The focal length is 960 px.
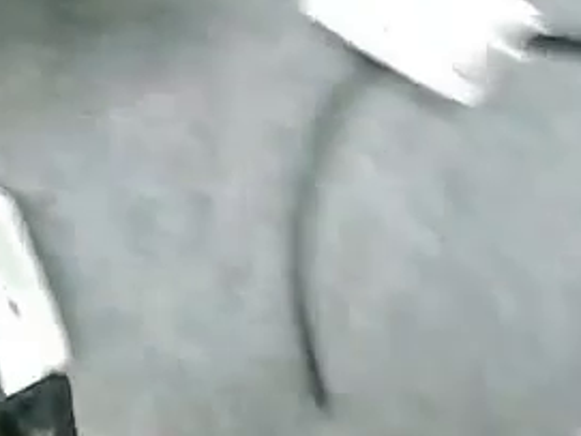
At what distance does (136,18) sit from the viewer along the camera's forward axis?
25.8cm

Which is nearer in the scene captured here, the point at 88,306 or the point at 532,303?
the point at 88,306

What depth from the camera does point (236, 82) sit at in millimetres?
272

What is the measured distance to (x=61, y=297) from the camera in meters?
0.262

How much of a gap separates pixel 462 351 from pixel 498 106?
0.251 feet

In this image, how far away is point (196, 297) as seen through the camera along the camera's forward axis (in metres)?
0.277

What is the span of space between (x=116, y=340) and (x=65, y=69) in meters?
0.077

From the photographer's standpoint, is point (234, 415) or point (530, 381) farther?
point (530, 381)

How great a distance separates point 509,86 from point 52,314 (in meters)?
0.154

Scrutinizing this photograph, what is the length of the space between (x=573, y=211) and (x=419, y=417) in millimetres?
81

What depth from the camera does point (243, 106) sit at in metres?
0.273

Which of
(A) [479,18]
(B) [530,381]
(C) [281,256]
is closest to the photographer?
(A) [479,18]

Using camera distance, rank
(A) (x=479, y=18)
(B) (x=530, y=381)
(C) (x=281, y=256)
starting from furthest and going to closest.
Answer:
(B) (x=530, y=381)
(C) (x=281, y=256)
(A) (x=479, y=18)

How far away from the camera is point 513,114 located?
0.307 metres

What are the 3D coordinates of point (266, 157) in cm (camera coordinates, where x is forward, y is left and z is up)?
(27.8, 0.7, 1.7)

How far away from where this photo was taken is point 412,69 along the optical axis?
0.860 feet

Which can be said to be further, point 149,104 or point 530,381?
point 530,381

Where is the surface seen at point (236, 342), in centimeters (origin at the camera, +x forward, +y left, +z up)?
(28.4, 1.6, -3.7)

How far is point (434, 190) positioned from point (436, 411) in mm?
71

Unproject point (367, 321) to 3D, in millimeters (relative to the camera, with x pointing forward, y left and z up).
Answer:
(299, -23, -31)

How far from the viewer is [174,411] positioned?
0.279 meters

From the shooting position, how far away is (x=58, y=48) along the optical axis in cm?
25.2

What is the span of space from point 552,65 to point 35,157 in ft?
0.523
